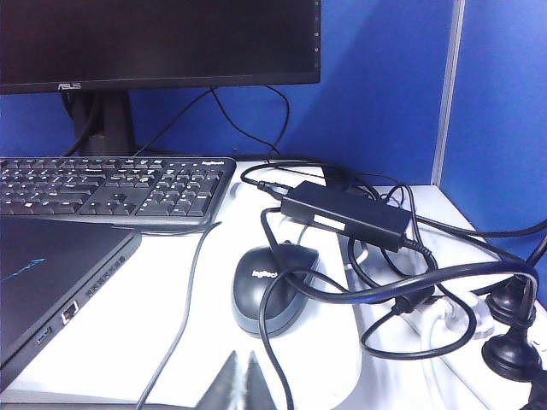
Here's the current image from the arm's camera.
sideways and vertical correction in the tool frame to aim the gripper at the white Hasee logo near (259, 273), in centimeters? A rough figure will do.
1 left, 11 down
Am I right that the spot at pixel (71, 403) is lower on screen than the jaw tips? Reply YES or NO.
YES
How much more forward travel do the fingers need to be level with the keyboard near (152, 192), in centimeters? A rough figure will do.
33
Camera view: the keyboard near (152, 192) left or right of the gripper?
left
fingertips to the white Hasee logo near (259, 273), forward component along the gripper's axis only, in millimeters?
150
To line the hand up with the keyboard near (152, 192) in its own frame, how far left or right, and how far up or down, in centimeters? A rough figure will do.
14 left, 14 down
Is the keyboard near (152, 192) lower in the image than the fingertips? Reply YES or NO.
NO
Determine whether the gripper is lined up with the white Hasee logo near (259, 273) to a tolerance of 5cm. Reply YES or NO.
NO
